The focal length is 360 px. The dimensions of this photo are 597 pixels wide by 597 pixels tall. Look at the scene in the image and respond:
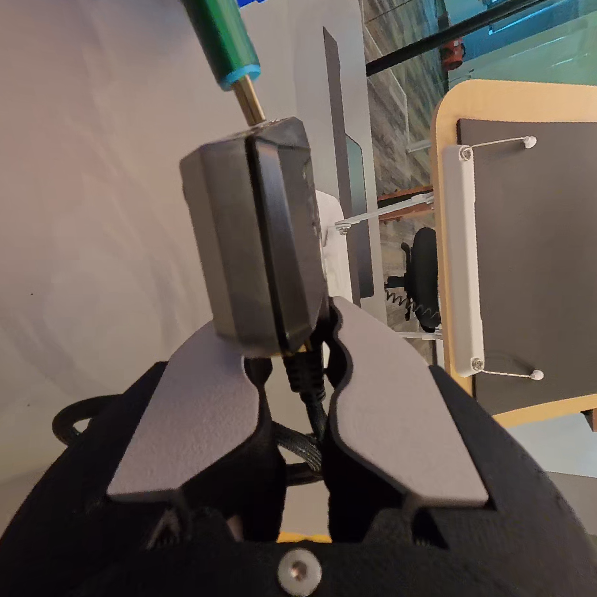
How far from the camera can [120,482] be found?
0.061 meters

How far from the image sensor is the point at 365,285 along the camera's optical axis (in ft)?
1.979

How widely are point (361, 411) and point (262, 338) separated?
0.098 feet

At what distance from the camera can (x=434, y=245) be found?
1982 millimetres

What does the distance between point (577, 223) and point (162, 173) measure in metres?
0.409

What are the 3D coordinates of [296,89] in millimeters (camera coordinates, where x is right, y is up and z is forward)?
(-3, 245, 447)

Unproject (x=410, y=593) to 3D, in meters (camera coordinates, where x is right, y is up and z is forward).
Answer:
(0.015, -0.039, 0.044)

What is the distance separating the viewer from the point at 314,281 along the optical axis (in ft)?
0.253

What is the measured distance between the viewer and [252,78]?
8.9 cm

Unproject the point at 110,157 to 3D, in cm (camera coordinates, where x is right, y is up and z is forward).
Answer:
(-11.5, 8.4, 22.6)

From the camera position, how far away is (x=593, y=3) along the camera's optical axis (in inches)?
184.61

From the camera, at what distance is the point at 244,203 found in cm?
5.9

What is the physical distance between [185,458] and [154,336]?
18.7cm

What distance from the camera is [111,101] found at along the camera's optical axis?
0.759 feet

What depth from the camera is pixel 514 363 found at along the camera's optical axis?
35.8 centimetres
